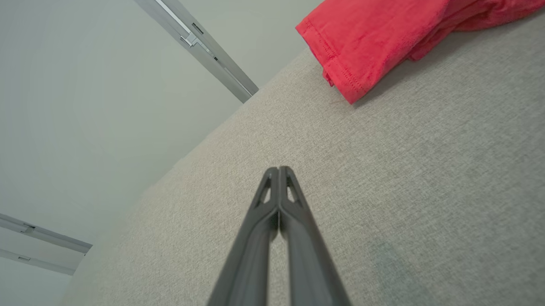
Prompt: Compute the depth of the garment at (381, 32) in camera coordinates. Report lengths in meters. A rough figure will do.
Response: Roughly 0.20 meters

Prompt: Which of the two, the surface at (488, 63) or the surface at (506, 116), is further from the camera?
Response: The surface at (488, 63)

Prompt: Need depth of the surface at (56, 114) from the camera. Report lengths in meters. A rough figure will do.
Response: Roughly 0.66 meters

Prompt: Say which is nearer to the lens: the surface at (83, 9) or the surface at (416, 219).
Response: The surface at (416, 219)

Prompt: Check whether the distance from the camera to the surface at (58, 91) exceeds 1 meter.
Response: Nope

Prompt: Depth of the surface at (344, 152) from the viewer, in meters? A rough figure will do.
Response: Roughly 0.20 meters

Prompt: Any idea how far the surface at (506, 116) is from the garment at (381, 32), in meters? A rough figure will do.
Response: Roughly 0.11 meters

